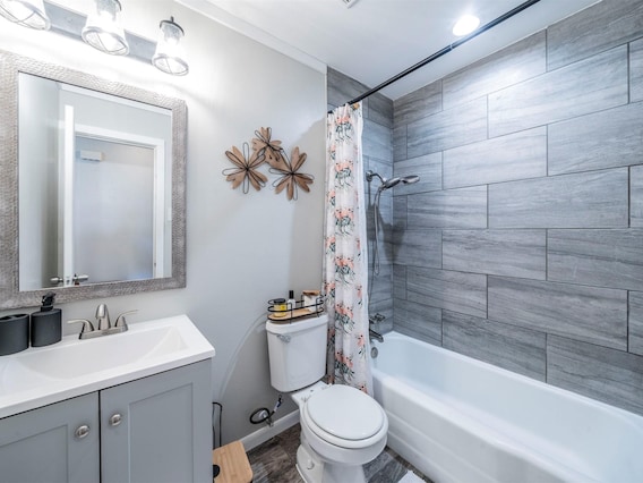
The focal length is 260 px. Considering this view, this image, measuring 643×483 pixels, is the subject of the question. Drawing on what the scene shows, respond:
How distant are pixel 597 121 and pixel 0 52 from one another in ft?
9.11

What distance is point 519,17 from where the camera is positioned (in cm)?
155

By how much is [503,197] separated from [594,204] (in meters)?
0.44

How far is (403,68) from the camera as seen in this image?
2.06 m

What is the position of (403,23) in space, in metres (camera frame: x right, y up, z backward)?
(0.49, 1.31, -1.58)

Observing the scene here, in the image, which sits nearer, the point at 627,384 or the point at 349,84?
the point at 627,384

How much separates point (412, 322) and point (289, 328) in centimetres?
128

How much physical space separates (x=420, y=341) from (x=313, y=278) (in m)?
1.12

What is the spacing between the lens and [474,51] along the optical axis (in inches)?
72.4

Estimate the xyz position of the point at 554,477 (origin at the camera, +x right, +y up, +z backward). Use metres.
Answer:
(0.91, -0.93, -1.05)

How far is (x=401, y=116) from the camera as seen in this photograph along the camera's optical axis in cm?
241

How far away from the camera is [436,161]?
7.06 feet

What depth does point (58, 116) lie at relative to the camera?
1097mm

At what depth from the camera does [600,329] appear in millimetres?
1472

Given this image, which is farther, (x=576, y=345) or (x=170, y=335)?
(x=576, y=345)

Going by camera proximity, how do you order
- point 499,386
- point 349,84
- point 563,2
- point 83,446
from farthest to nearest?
1. point 349,84
2. point 499,386
3. point 563,2
4. point 83,446

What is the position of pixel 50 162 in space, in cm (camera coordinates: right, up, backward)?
(-114, 33, -108)

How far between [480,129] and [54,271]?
2.59 metres

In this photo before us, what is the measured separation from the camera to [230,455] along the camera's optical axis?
4.42 feet

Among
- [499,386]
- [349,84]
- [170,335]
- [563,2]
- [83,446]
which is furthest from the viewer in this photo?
[349,84]

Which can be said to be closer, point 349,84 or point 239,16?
point 239,16

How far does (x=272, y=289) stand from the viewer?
1.73m

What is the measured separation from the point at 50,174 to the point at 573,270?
2.68m
